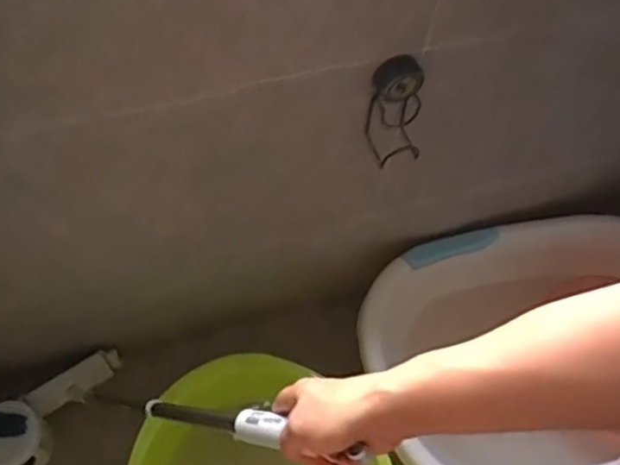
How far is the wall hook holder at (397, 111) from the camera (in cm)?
80.3
